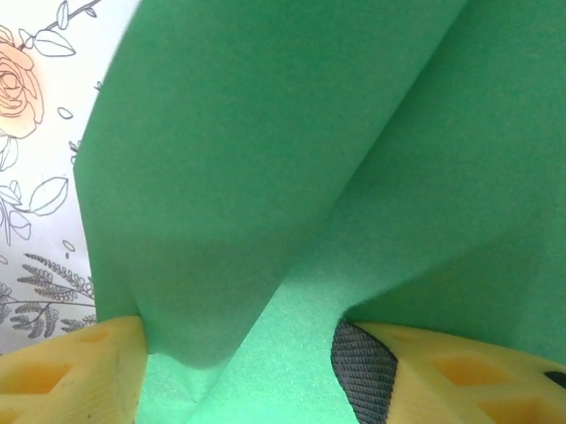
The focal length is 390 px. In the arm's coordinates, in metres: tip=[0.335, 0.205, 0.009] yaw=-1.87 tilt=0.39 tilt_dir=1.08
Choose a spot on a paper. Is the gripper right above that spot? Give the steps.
Paper: pixel (25, 20)
Going straight down, the gripper lands at: (256, 326)
Error right in the picture ≈ -0.057 m
Error up in the picture ≈ 0.070 m
Picture right, in the arm's axes = (cos(yaw), sin(yaw)) = (cos(-1.87), sin(-1.87)) = (-0.295, -0.956)
Picture up, in the arm's axes = (-sin(yaw), cos(yaw)) = (0.956, -0.295)
Move = error right * picture right + error up * picture up = -0.057 * (-0.295, -0.956) + 0.070 * (0.956, -0.295) = (0.084, 0.034) m
New position = tip + move = (0.335, 0.205) + (0.084, 0.034) = (0.419, 0.239) m
Length of the move = sqrt(0.084^2 + 0.034^2) = 0.091 m
Lined up (within 0.02 m)? 0.091 >= 0.02, so no
